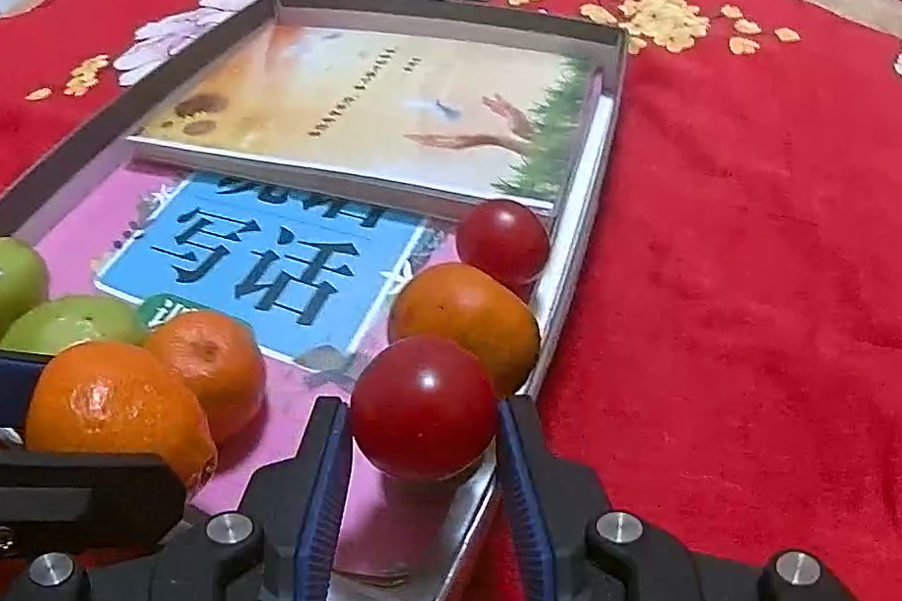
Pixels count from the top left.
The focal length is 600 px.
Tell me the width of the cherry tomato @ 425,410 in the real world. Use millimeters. About 29 mm
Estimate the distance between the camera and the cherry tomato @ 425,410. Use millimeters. About 108 mm
